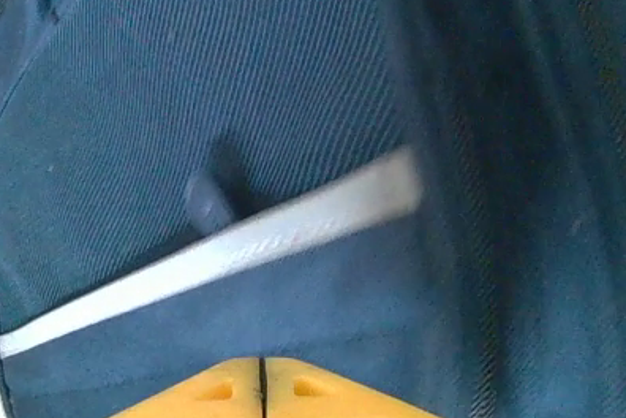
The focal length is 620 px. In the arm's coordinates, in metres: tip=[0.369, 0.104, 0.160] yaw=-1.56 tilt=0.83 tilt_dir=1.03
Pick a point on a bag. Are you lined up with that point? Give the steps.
Bag: pixel (536, 287)
Spot straight below the gripper: (395, 325)
Offset right in the image ≈ 0.022 m
Offset up in the image ≈ 0.008 m
Image right, in the arm's axes = (cos(yaw), sin(yaw)) = (cos(-1.56), sin(-1.56)) = (0.011, -1.000)
Image up, in the arm's axes = (-sin(yaw), cos(yaw)) = (1.000, 0.011)
Move = offset right · image right + offset up · image up = 0.022 · (0.011, -1.000) + 0.008 · (1.000, 0.011) = (0.008, -0.022) m
Target = tip + move = (0.369, 0.104) + (0.008, -0.022) = (0.377, 0.082) m
Length of the move = √(0.008² + (-0.022)²) = 0.023 m
Lined up (within 0.02 m)? 0.023 ≥ 0.02, so no
